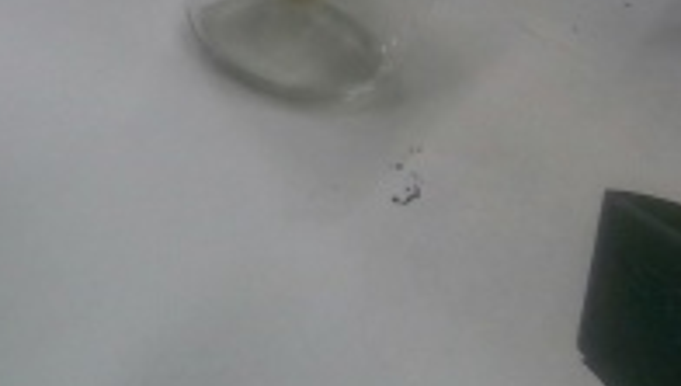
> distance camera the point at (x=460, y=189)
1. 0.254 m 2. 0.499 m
1
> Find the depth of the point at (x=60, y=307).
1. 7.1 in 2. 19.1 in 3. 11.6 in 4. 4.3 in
1
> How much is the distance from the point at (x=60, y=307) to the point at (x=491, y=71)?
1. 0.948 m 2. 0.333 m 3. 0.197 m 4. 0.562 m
3
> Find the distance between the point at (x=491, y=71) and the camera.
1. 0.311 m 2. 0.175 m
1
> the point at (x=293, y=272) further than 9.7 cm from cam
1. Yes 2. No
1
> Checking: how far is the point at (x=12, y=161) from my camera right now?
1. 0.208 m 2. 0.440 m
1
